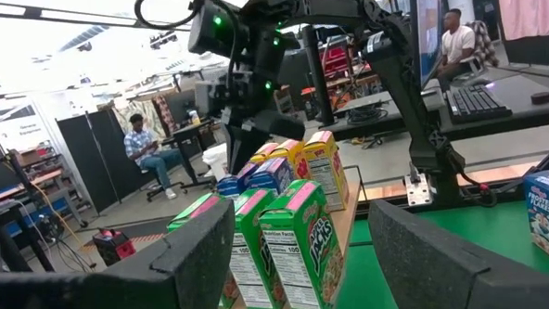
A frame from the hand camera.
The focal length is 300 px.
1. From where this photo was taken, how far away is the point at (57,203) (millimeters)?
Around 4319 mm.
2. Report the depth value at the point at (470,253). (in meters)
Roughly 0.065 m from the viewpoint.
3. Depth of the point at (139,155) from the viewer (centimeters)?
Approximately 459.2 cm.
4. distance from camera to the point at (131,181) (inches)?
211.5 in, roughly.
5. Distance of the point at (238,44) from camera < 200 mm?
No.
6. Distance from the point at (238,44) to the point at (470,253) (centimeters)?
They're about 37.9 cm apart.
